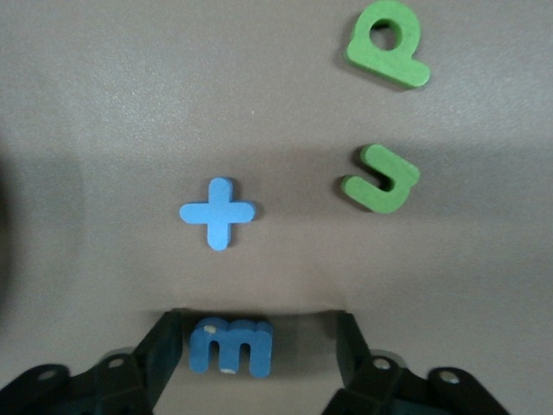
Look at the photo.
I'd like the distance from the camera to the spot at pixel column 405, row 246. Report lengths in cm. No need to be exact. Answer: 14
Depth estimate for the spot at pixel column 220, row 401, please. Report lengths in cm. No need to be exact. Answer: 16
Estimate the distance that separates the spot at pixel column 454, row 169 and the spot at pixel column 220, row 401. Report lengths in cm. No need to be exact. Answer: 15
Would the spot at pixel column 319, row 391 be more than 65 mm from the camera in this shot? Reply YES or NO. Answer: YES
